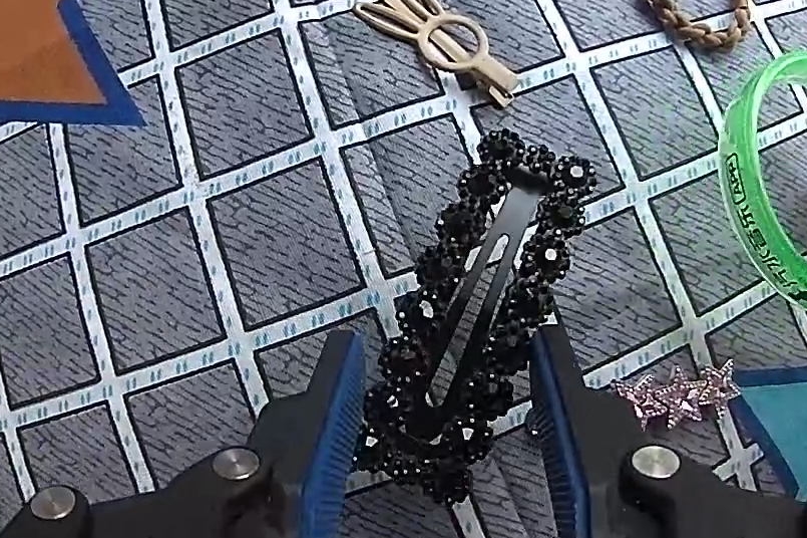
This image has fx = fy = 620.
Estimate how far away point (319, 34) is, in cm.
18.0
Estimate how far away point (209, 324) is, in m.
0.153
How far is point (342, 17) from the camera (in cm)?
18.2
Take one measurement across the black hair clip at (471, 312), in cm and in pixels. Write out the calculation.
Actual span: about 7.9 cm
Opposite edges: (396, 480), (545, 148)
Span in the image = sqrt((545 - 396)^2 + (480 - 148)^2) = 364 px
